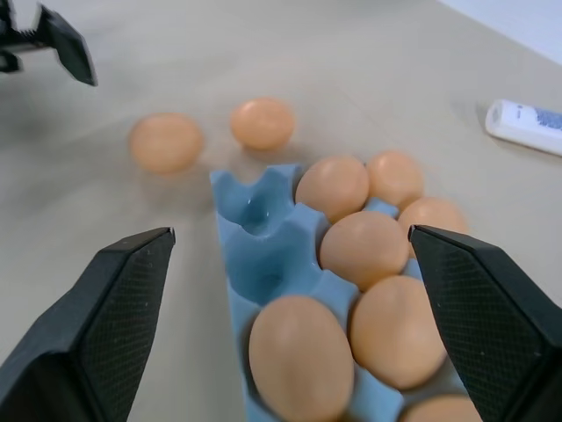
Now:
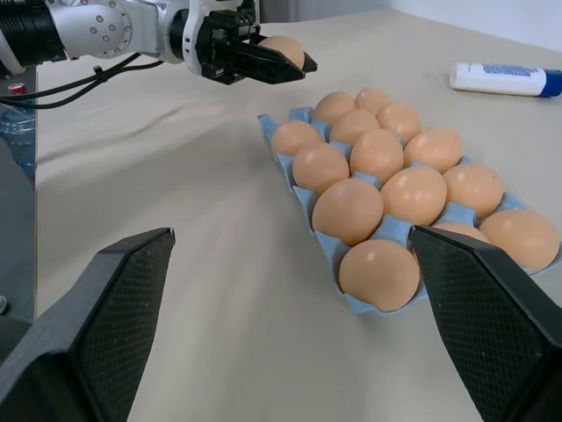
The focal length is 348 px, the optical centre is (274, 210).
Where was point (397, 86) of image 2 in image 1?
[418, 119]
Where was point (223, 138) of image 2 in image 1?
[159, 188]
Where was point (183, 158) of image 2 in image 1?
[86, 225]
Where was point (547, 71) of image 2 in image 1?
out of view
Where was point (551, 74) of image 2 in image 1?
out of view
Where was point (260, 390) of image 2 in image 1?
out of view
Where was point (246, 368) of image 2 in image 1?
out of view
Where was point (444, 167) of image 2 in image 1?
hidden
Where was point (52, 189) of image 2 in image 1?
out of view
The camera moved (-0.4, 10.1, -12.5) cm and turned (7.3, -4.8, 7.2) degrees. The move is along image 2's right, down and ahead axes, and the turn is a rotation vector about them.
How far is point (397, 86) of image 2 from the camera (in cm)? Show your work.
In image 1: (418, 119)
Lens distortion: small
Corrected for the turn = (418, 119) rotated by (-7.3, 4.8, -7.2) degrees = (439, 143)
Disparity in y = 143 − 86 = 57 px
Pixels from centre = 143 − 210 = -67 px
Depth = (focal length × move down − pixels from centre × move ahead) ÷ disparity = (348 × 10.1 − (-67) × (-12.5)) ÷ 57 = (3514.8 − 837.5) ÷ 57 = 2677.3 ÷ 57 = 47.0 cm
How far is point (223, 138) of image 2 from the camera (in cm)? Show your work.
In image 1: (159, 188)
Lens distortion: small
Corrected for the turn = (159, 188) rotated by (-7.3, 4.8, -7.2) degrees = (191, 245)
Disparity in y = 245 − 138 = 107 px
Pixels from centre = 245 − 210 = 35 px
Depth = (focal length × move down − pixels from centre × move ahead) ÷ disparity = (348 × 10.1 − 35 × (-12.5)) ÷ 107 = (3514.8 − (-437.5)) ÷ 107 = 3952.3 ÷ 107 = 36.9 cm
